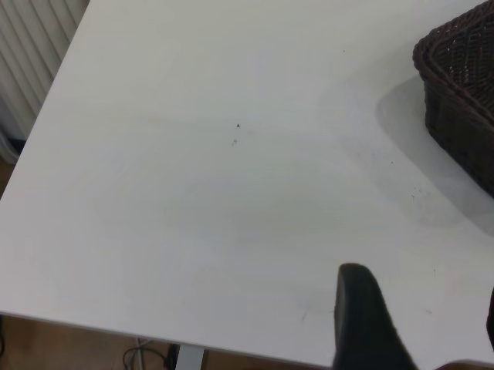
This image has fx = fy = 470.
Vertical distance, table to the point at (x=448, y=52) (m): 0.066
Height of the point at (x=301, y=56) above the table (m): 0.000
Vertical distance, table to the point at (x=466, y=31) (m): 0.076
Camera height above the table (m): 0.423
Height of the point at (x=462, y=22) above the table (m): 0.081
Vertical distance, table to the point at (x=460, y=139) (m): 0.042
